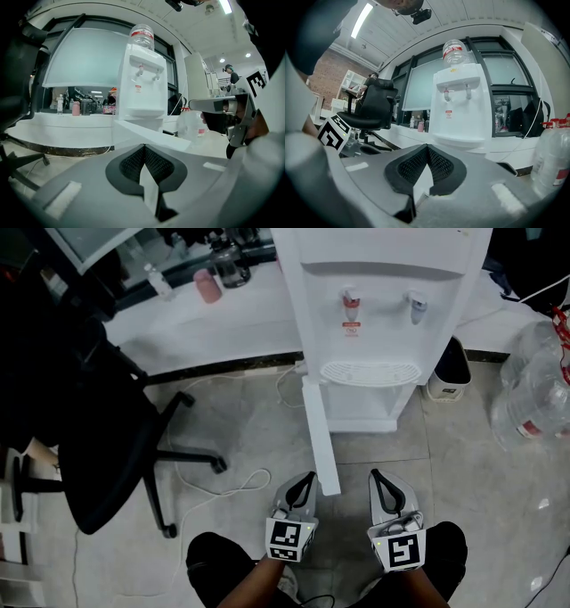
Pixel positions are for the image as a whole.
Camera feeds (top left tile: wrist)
Depth check: is the point at (112, 55) in front of the point at (154, 121) from the camera's point of view?
(A) Yes
(B) No
Answer: B
Please report the distance between the lens and the point at (85, 78).
(A) 68.9 cm
(B) 133.2 cm
Answer: A
Which one is closer to the lens, the point at (186, 114) or the point at (187, 85), in this image?
(A) the point at (186, 114)
(B) the point at (187, 85)
Answer: A
For the log: distance between the point at (112, 55) and the point at (85, 78)?
(A) 55.8 cm
(B) 26.5 cm
Answer: A
the camera and the point at (198, 97) less than 60 cm apart?
(A) Yes
(B) No
Answer: B
The point at (198, 97) from the point at (90, 147), distance?
(A) 311.8 cm
(B) 181.5 cm
Answer: B
